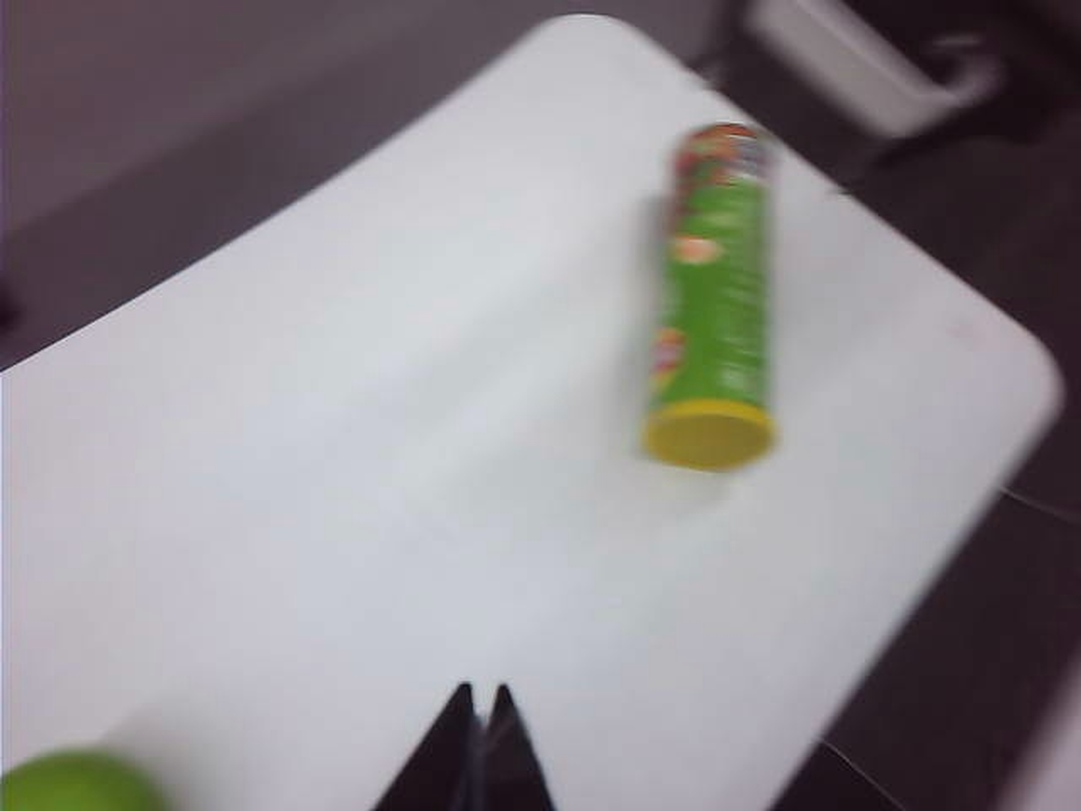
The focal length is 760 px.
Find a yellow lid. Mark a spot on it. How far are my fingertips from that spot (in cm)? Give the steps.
Where the fingertips would meet: pixel (479, 714), depth ≈ 9.5 cm
Yellow lid: pixel (706, 435), depth ≈ 38.8 cm
Forward = object depth − fingertip depth = 38.8 − 9.5 = 29.3 cm
Right of the fingertips ≈ 8.6 cm
Down from the fingertips ≈ -2.4 cm
Straight-line distance = √(forward² + right² + down²) = √(29.3² + 8.6² + (-2.4)²) = 30.6 cm
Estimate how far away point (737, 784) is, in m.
0.367
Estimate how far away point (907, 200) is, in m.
1.471
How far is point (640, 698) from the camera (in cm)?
37.9
